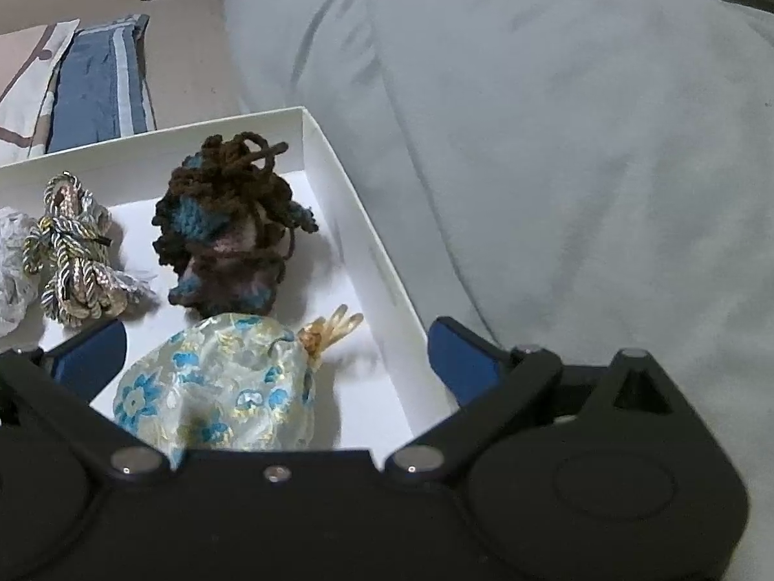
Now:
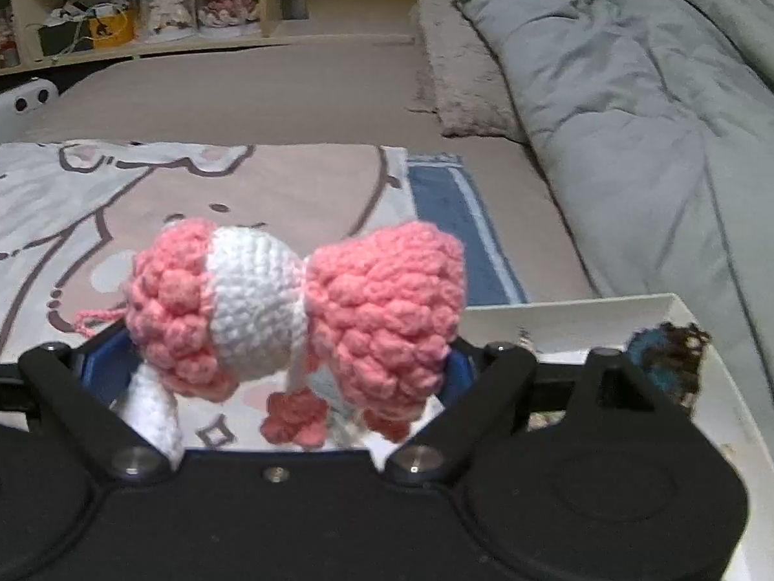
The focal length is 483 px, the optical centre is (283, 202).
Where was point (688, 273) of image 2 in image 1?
[324, 78]
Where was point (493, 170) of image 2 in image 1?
[177, 21]
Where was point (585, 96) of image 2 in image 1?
out of view
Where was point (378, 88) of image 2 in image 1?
out of view
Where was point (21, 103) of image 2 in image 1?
out of view
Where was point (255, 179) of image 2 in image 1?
out of view
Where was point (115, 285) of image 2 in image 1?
out of view
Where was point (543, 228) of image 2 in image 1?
[207, 67]
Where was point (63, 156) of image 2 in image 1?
out of view
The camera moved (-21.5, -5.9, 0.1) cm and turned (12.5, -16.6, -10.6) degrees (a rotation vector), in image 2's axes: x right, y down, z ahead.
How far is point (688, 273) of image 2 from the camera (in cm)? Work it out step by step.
Same point in image 1: (324, 78)
Lens distortion: too large to triangulate
Depth by eye ~ 29.1 cm
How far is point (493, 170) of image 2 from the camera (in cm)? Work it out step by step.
Same point in image 1: (177, 21)
Lens distortion: too large to triangulate
Depth by eye ~ 61.3 cm
